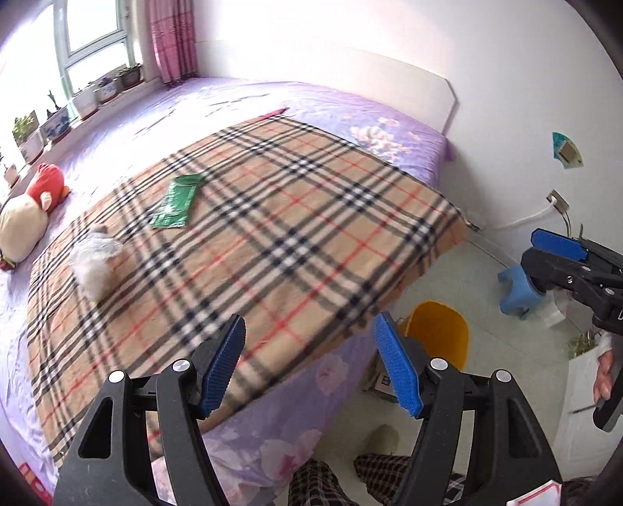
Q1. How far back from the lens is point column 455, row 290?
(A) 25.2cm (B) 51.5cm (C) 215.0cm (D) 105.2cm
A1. D

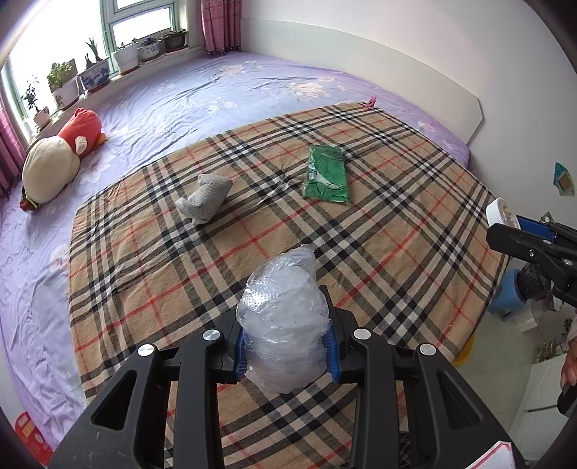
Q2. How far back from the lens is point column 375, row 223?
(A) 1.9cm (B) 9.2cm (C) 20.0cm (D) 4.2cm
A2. C

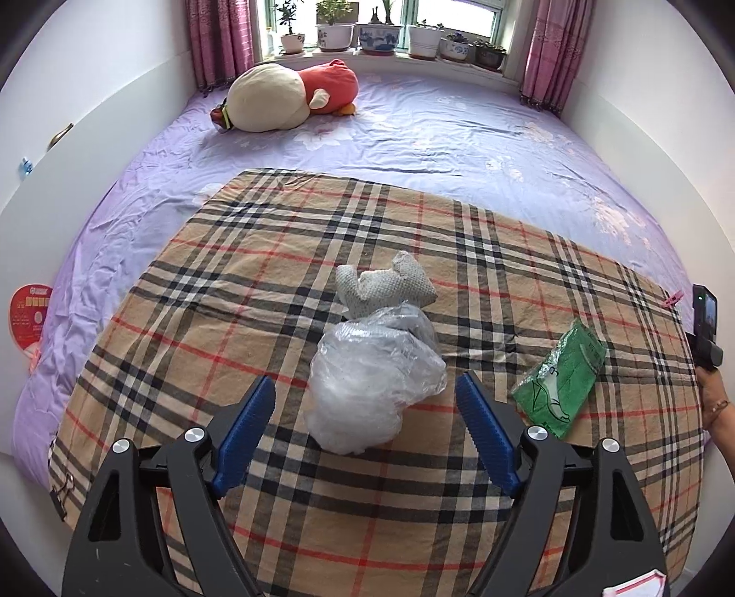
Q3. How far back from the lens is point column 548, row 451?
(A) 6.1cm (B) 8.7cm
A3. A

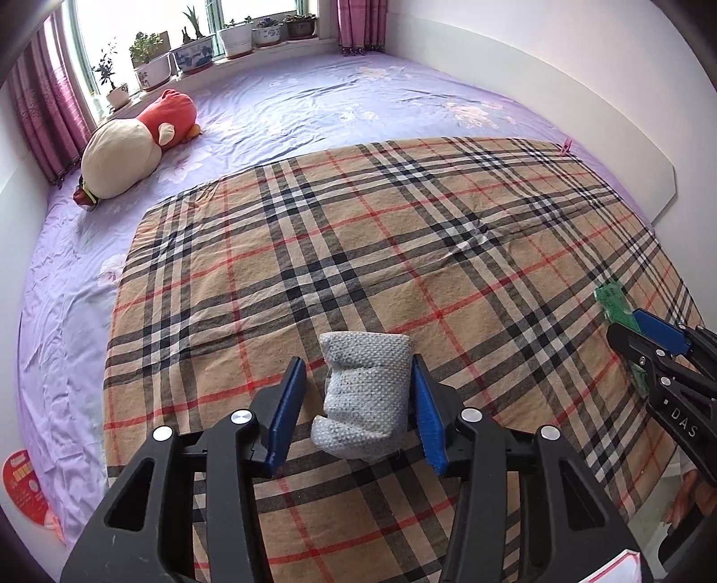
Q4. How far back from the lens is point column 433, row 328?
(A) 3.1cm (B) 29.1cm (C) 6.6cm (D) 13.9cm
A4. D

